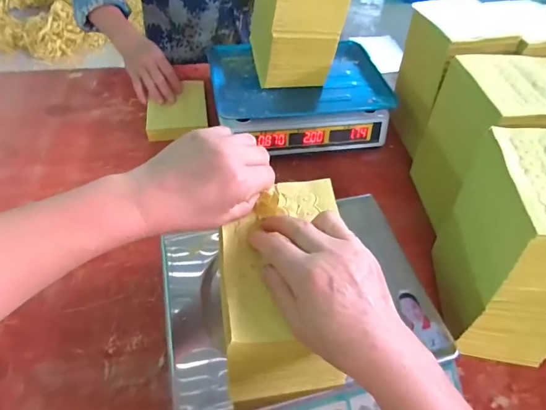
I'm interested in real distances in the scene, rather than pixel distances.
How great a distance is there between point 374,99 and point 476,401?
49.2 cm

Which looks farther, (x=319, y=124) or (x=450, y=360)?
(x=319, y=124)

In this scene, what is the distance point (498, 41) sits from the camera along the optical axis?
1.848 feet

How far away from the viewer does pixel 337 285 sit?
0.257 metres

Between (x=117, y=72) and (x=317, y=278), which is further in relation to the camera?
(x=117, y=72)

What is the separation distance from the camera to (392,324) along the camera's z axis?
10.24 inches

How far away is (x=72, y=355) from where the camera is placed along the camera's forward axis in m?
0.450

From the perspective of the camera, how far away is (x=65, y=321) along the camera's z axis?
473 mm

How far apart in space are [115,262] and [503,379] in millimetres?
554

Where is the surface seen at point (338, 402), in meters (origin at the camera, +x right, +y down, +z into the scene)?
(0.068, 0.202, 0.366)

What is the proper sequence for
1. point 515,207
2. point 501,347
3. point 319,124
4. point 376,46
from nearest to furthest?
point 515,207 < point 501,347 < point 319,124 < point 376,46

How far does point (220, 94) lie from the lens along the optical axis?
639 millimetres

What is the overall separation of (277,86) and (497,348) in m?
0.527

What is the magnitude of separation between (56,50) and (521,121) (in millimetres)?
2612

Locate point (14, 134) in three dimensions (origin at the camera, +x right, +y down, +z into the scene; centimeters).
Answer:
(-49.4, -13.4, 68.2)

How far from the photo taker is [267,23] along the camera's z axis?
598 millimetres

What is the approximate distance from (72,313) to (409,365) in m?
0.435

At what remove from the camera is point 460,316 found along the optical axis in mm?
459

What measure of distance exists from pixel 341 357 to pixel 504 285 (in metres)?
0.237

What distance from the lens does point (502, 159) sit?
1.306ft

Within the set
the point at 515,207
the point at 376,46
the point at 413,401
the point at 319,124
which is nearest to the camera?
the point at 413,401

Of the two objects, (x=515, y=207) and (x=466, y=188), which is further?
(x=466, y=188)

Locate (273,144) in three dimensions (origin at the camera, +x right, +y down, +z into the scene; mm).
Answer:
(2, -110, 650)
